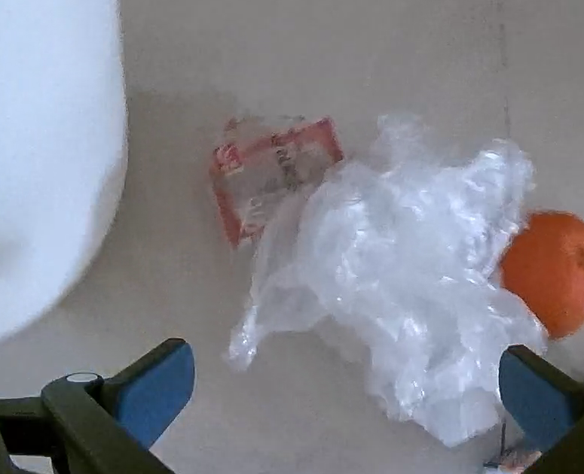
Prompt: The spot at pixel (87,414) and the orange near (556,270): distance in millimeters? No need to be exact. Write numbers in words.
Response: Two hundred fifty millimetres.

Prompt: Does the spot at pixel (530,261) fall at a range of less than 400 millimetres from the camera? Yes or no?
Response: Yes.

Prompt: Estimate the true distance between the spot at pixel (459,382) and the crumpled plastic bag near (398,262). (in millimeters) No need to be exact. Write numbers in words.
Response: Fifty-seven millimetres.

Prompt: Which has the larger distance to the camera, the spot at pixel (18,321) or the crumpled plastic bag near (398,262)?
Response: The spot at pixel (18,321).

Prompt: Which one's nearer, the spot at pixel (412,350) or the orange near (556,270)?
Response: The spot at pixel (412,350).

Prompt: how much deeper in the frame is the spot at pixel (459,382) than the spot at pixel (87,414)
(in millimeters) No need to be exact. Write numbers in words.
Response: One hundred thirty-six millimetres.

Prompt: Compute the depth of the spot at pixel (463,416) in camera coordinates. (in millimeters) No need to be exact. Write numbers in words.
Response: Two hundred twenty-three millimetres.

Prompt: Give an estimate of the distance between the spot at pixel (463,416) and the spot at pixel (412,350). (in millimeters) No need to be exact. Write numbers in words.
Response: Forty-one millimetres.

